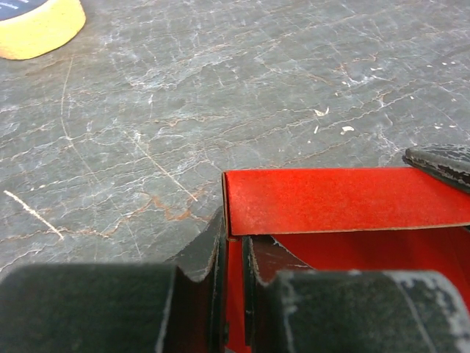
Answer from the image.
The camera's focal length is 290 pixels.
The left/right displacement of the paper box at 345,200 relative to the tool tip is 0.04 meters right.
